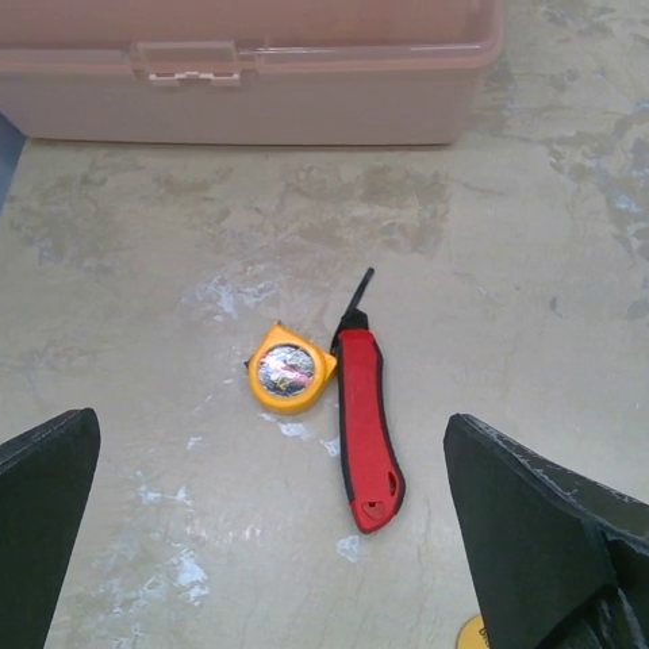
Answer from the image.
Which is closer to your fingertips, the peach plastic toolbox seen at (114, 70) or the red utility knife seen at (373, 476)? The red utility knife
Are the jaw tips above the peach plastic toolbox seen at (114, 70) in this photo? No
